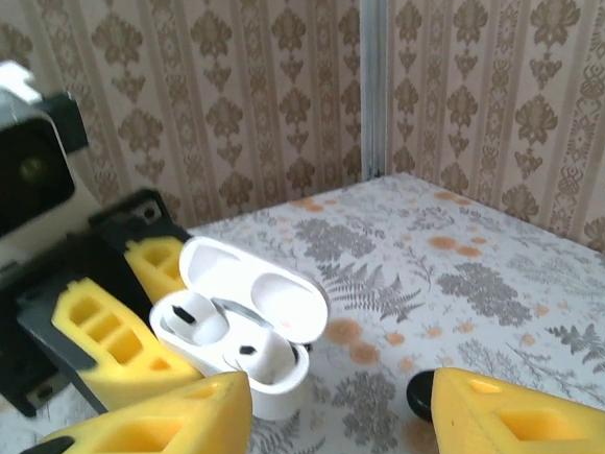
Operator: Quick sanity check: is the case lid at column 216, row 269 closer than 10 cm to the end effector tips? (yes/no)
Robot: yes
